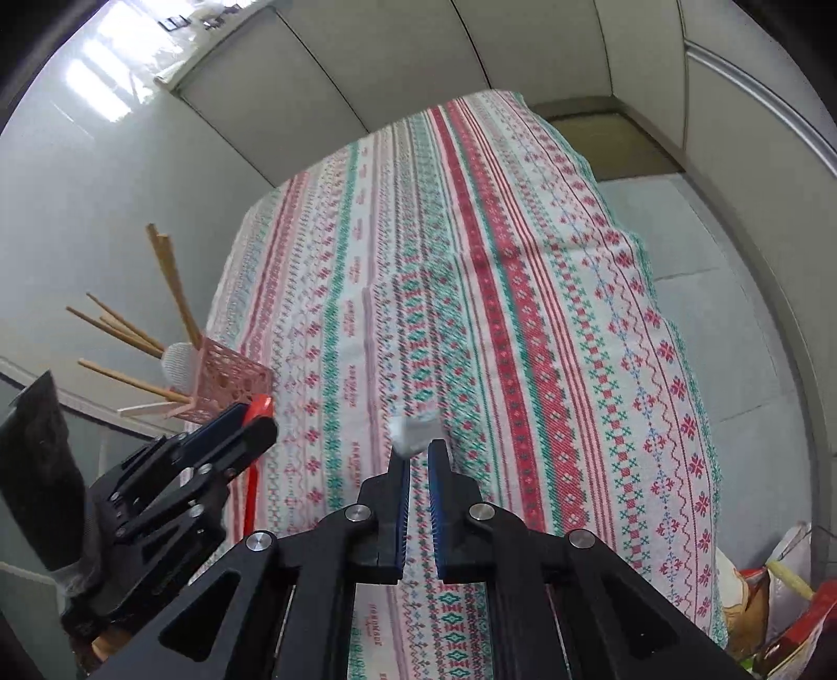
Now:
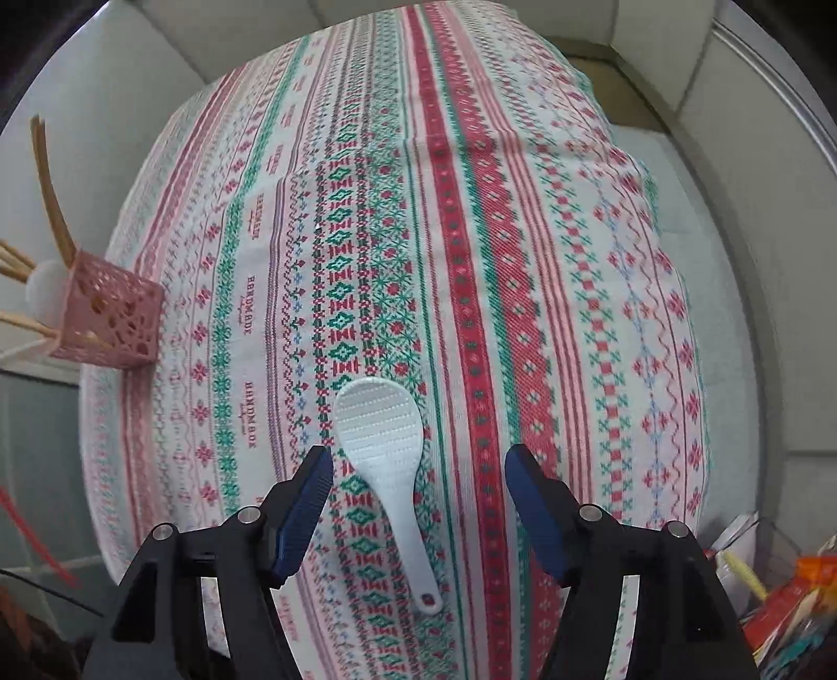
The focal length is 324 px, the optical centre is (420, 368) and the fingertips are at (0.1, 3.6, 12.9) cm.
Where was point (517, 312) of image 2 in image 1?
[544, 378]
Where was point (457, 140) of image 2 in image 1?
[492, 251]
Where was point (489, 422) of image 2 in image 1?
[529, 456]
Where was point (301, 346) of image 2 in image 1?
[396, 414]
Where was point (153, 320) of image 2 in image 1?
[266, 395]
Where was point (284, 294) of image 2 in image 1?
[380, 378]
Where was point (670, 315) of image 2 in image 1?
[660, 360]
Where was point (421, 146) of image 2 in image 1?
[467, 259]
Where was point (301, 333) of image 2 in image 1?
[395, 405]
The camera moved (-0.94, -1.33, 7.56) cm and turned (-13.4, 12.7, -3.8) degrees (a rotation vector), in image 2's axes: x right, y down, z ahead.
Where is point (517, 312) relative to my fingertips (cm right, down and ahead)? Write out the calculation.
In image 1: (544, 378)
Lens distortion: too large to triangulate
Depth ≈ 15.9 cm
Right of the camera ≈ 4.9 cm
Down from the camera ≈ -2.9 cm
From the fingertips = (right, down, depth) − fingertips = (4.9, -2.9, 15.9) − (0.1, 3.6, 12.9) = (4.8, -6.5, 3.0) cm
Would the fingertips close on that exact spot? no
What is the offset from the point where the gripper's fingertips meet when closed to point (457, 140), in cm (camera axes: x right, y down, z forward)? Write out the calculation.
In image 1: (492, 251)
Lens distortion: too large to triangulate
Depth ≈ 17.1 cm
Right of the camera ≈ 2.4 cm
Down from the camera ≈ -14.7 cm
From the fingertips = (right, down, depth) − fingertips = (2.4, -14.7, 17.1) − (0.1, 3.6, 12.9) = (2.3, -18.3, 4.2) cm
Would the fingertips close on that exact spot? no
